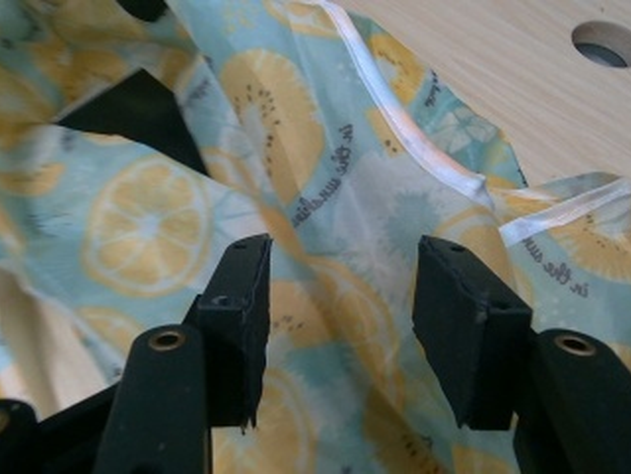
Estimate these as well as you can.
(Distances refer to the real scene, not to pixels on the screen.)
Question: Tell me the distance between point 245,364 and point 501,78. A rough figure will do. Tell me briefly.
Answer: Looks like 28 cm.

Question: Tell me the distance between point 448,322 and point 482,121. A rough figure will do. Tell me briefly.
Answer: Looks like 18 cm.

Question: Tell me the distance between point 210,352 and point 505,303. A rough figure will do. Tell me briefly.
Answer: Looks like 5 cm.

Question: How far is point 448,322 from me, looking through this camera? A rough figure will do. Tell me briefly.
Answer: Roughly 8 cm.

Question: camera to point 505,303 longer than camera to point 501,78?
Answer: no

Question: How far from the camera would you say point 482,121 is? A rough figure will do. Tell me briefly.
Answer: 23 cm or so.

Question: i need the depth for point 515,324
A rough figure will do. Tell me briefly.
Answer: 7 cm, roughly.

